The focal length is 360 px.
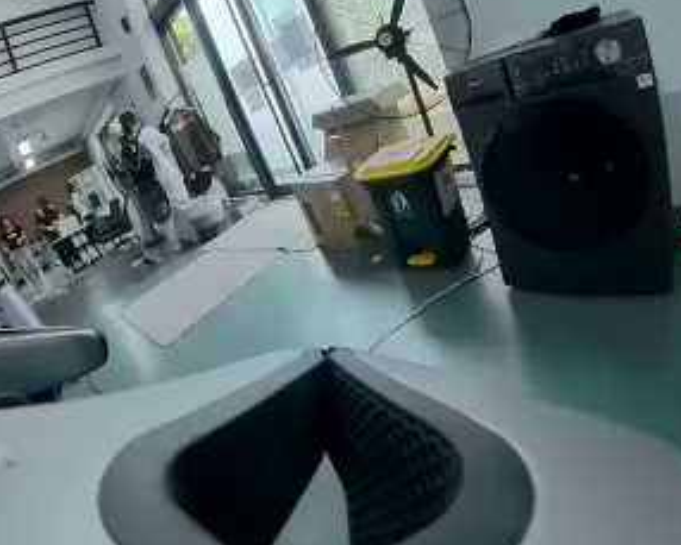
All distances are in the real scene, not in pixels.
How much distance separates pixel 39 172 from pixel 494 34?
8.29m

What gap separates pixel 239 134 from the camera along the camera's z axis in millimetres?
3690

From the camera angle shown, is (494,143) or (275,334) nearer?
(494,143)

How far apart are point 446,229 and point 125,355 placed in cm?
214.2

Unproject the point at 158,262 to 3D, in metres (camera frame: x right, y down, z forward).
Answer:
(-1.986, -0.039, 3.721)

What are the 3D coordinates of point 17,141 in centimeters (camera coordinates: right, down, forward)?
(-589.5, -202.1, 485.4)

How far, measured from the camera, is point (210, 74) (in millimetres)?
3517

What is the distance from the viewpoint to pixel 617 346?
3.200ft

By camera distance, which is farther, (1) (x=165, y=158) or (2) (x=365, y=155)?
(1) (x=165, y=158)

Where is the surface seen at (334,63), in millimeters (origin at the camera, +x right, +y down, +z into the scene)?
(-39, -1615, 2467)

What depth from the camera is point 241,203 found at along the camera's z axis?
411.7 cm

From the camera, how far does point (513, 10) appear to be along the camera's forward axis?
1.31 m

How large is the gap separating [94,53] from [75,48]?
385mm

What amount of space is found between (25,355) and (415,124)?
7.865ft

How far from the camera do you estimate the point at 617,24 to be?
62.9 centimetres

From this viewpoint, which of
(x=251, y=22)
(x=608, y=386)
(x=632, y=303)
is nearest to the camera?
(x=608, y=386)

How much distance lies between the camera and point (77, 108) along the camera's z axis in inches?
190.44

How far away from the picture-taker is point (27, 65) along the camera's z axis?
11.357ft

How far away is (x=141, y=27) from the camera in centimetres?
353.7

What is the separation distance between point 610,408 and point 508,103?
899 mm

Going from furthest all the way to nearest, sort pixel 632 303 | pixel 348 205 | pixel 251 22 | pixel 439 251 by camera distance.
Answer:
pixel 251 22 → pixel 348 205 → pixel 439 251 → pixel 632 303

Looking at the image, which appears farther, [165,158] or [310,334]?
[165,158]

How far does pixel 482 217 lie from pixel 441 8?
1.11 metres
